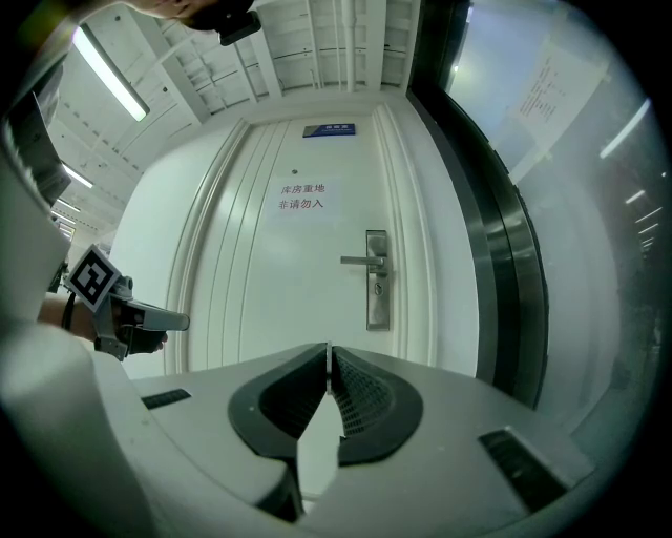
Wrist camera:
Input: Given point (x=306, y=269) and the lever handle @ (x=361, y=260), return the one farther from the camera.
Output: Point (x=306, y=269)
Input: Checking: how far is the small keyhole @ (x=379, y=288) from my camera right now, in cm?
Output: 49.9 cm
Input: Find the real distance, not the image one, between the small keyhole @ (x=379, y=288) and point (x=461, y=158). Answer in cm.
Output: 72.0 cm
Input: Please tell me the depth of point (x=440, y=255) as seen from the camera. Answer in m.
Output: 0.489 m
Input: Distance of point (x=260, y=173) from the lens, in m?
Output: 0.679 m
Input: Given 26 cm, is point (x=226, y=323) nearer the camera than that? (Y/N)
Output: N
